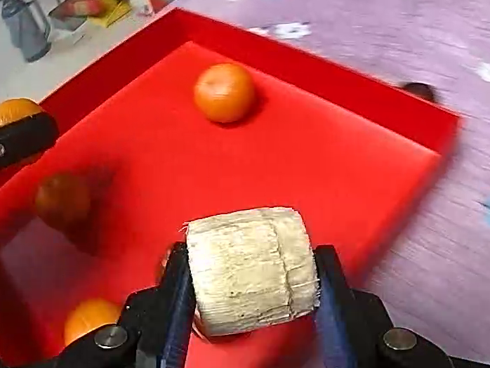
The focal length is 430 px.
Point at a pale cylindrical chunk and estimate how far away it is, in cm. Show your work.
Position in the image: (253, 272)
Endpoints: (192, 280), (315, 261)
Span in the image = √((315 − 192)² + (280 − 261)²) = 124 px
True span ≈ 3.1 cm
Distance = focal length × true span / span in the image = 430 × 3.1 / 124 = 10.8 cm
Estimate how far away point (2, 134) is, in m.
0.169
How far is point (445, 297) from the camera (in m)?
0.170
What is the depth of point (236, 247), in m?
0.104
